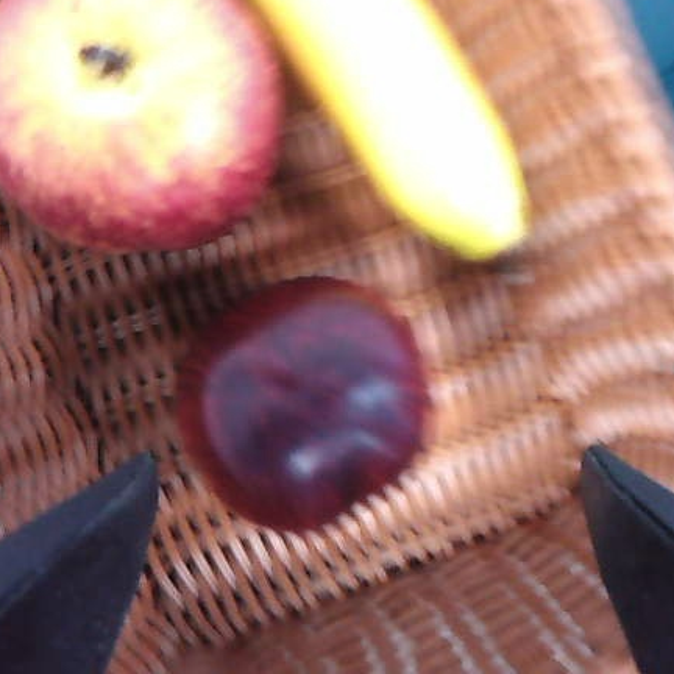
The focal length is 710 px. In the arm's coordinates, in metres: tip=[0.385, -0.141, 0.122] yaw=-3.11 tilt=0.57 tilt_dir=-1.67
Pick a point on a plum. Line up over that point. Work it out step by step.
Plum: pixel (303, 401)
Going straight down, the gripper lands at: (365, 465)
Gap right in the picture ≈ -0.014 m
Gap up in the picture ≈ 0.013 m
Picture right, in the arm's axes = (cos(yaw), sin(yaw)) = (cos(-3.11), sin(-3.11)) = (-1.000, -0.032)
Picture up, in the arm's axes = (-sin(yaw), cos(yaw)) = (0.032, -1.000)
Move = gap right × picture right + gap up × picture up = -0.014 × (-1.000, -0.032) + 0.013 × (0.032, -1.000) = (0.014, -0.013) m
Target = tip + move = (0.385, -0.141) + (0.014, -0.013) = (0.399, -0.154) m
Length of the move = √(0.014² + (-0.013)²) = 0.019 m
Lined up to begin with (within 0.02 m)? 0.019 < 0.02, so yes
